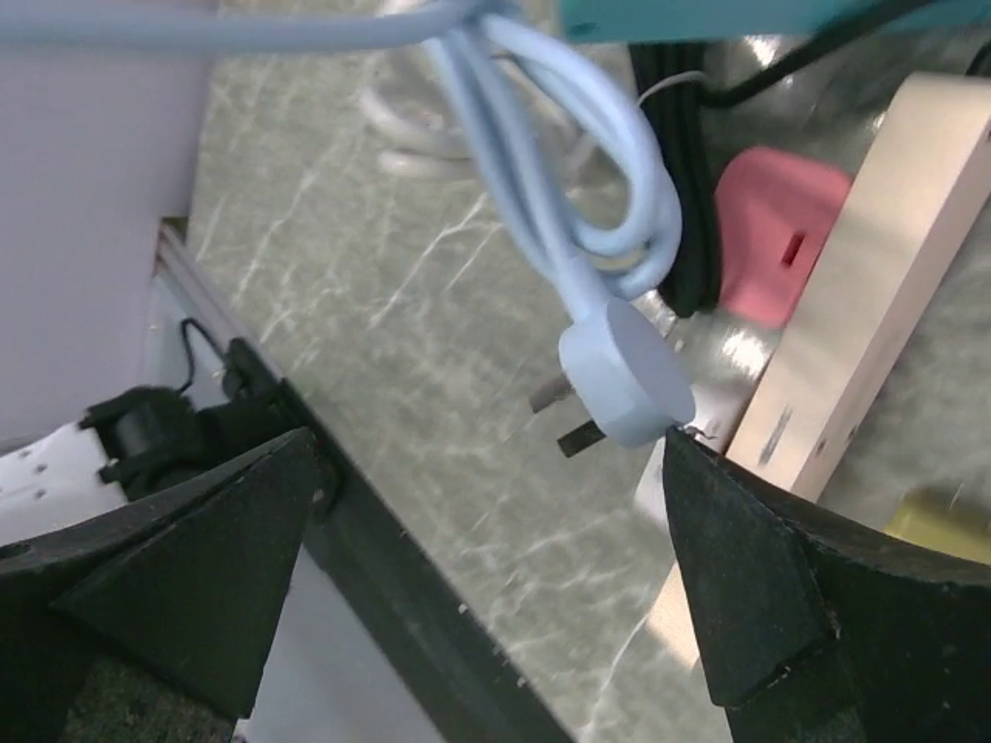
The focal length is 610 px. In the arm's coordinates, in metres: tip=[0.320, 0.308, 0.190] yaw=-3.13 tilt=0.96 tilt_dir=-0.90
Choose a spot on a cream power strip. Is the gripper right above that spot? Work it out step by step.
Cream power strip: pixel (920, 189)
Spot straight below the gripper: (750, 359)
Gap right in the picture ≈ 0.066 m
Gap up in the picture ≈ 0.067 m
Picture right, in the arm's axes = (cos(yaw), sin(yaw)) = (cos(-3.13), sin(-3.13)) = (-1.000, -0.012)
Picture up, in the arm's axes = (-sin(yaw), cos(yaw)) = (0.012, -1.000)
Move = gap right × picture right + gap up × picture up = 0.066 × (-1.000, -0.012) + 0.067 × (0.012, -1.000) = (-0.065, -0.068) m
Goal = tip + move = (0.320, 0.308) + (-0.065, -0.068) = (0.255, 0.240) m
Length of the move = √((-0.065)² + (-0.068)²) = 0.094 m
Lined up (within 0.02 m)? 0.094 ≥ 0.02, so no
